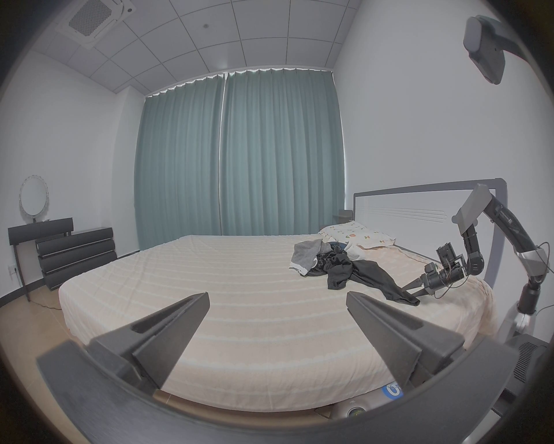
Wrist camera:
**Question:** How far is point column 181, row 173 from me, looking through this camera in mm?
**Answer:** 1906 mm

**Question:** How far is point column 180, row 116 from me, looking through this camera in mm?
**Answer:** 1784 mm

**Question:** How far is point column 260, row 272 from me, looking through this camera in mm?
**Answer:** 728 mm

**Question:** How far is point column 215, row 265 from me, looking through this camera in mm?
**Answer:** 805 mm

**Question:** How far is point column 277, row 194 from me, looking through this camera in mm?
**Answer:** 1939 mm

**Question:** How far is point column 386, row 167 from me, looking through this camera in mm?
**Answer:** 1040 mm

